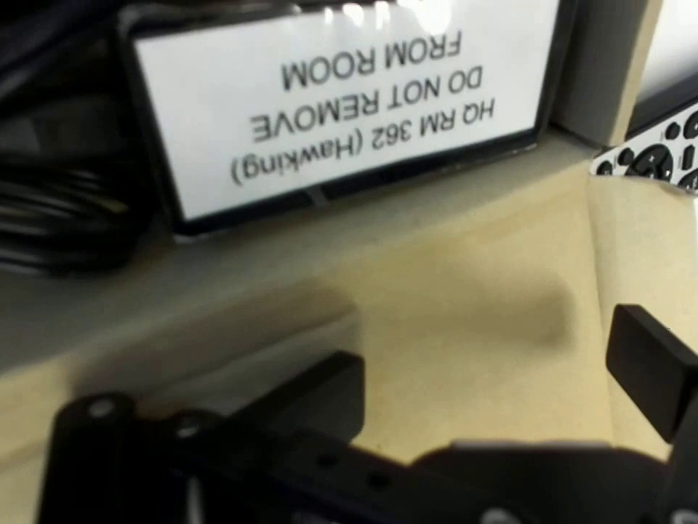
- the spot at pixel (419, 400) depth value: 0.15m
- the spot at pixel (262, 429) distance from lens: 0.10m
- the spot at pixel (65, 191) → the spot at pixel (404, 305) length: 0.08m
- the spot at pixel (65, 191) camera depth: 0.11m
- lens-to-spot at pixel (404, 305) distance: 0.14m
